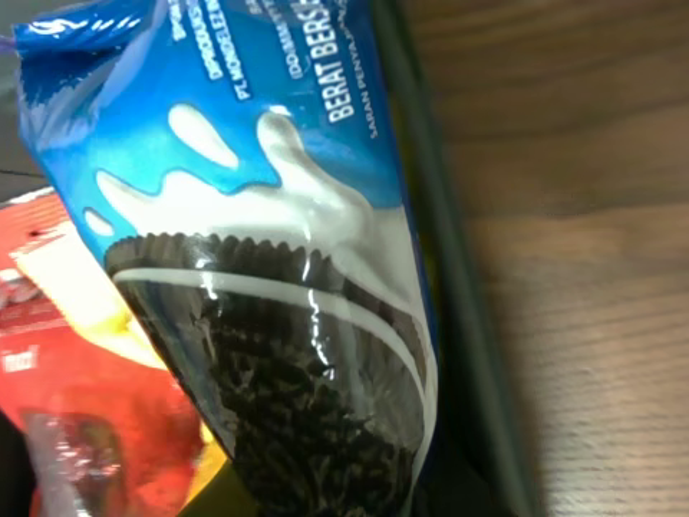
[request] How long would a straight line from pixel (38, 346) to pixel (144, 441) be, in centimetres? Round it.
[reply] Just about 4 centimetres.
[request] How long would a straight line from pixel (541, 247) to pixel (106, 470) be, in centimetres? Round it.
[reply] Just about 15 centimetres.
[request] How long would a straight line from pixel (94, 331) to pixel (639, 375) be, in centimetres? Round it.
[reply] Just about 17 centimetres.
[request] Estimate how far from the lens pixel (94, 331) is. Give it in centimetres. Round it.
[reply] Estimated at 14 centimetres.
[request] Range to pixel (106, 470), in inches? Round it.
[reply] About 5 inches.
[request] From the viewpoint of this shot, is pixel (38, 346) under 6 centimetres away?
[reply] Nope.
